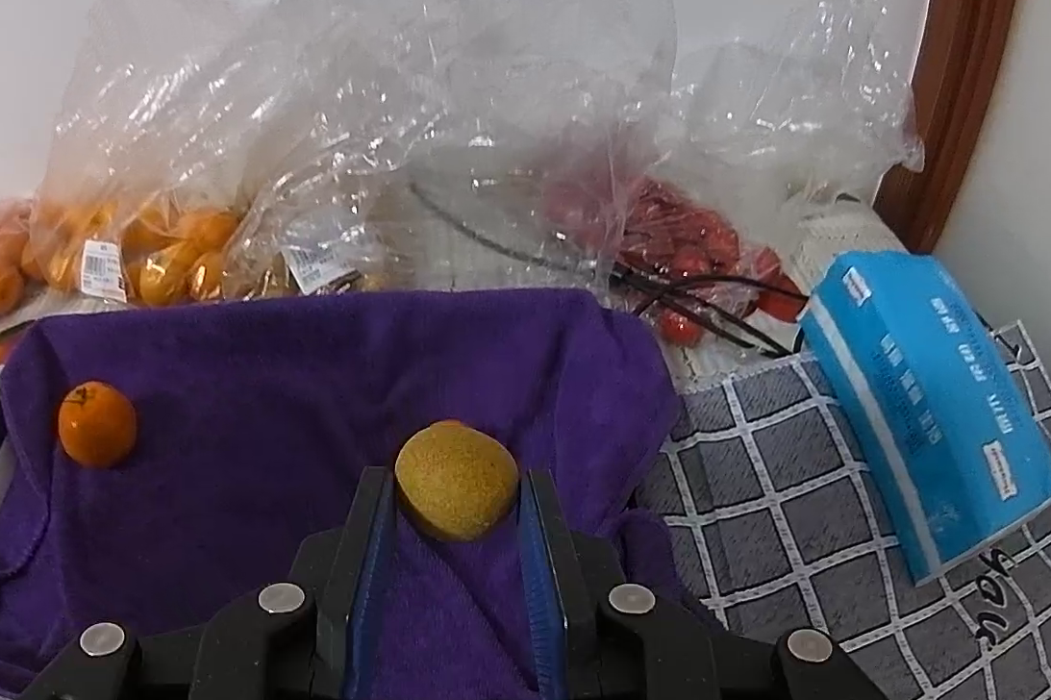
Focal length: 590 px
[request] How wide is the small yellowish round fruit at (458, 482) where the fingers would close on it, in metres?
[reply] Around 0.024 m across.
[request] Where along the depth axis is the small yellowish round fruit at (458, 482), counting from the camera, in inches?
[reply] About 4.4 in from the camera.
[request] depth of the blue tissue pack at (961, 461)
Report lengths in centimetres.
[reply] The blue tissue pack at (961, 461) sits about 17.0 cm away.
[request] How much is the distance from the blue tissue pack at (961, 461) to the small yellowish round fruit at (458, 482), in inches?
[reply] Around 8.3 in, point to point.
